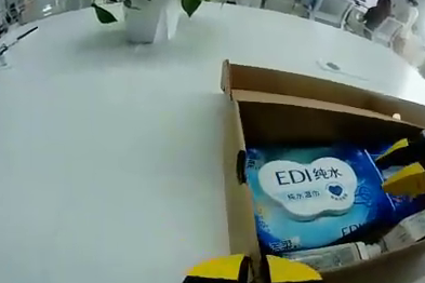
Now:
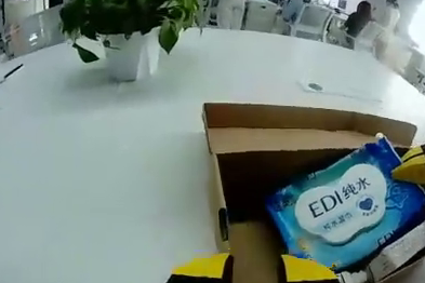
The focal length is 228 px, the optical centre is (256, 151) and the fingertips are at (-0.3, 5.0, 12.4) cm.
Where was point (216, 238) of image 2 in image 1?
[229, 195]
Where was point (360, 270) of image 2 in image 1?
[374, 243]
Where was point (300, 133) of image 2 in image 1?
[319, 102]
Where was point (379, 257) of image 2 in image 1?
[396, 229]
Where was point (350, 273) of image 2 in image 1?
[365, 244]
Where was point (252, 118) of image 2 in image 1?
[272, 82]
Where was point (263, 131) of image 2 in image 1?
[282, 96]
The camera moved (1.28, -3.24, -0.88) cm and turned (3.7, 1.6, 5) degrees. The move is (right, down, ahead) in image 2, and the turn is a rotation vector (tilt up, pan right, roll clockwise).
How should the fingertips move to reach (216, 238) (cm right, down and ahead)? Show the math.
Match in image 1: (229, 195)
Lens distortion: too large to triangulate
Depth: about 23.2 cm
Right of the camera: about -4.3 cm
Down from the camera: about 9.4 cm
From the fingertips = (right, down, depth) - fingertips = (-4.3, 9.4, 23.2) - (-0.3, 5.0, 12.4) = (-4.0, 4.4, 10.8) cm
Would closing now pinch that exact spot? no
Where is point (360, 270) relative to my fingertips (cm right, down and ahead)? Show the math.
Match in image 1: (374, 243)
Lens distortion: too large to triangulate
Depth: about 21.2 cm
Right of the camera: about 11.7 cm
Down from the camera: about 13.4 cm
From the fingertips = (right, down, depth) - fingertips = (11.7, 13.4, 21.2) - (-0.3, 5.0, 12.4) = (12.0, 8.4, 8.8) cm
Would closing now pinch that exact spot? no
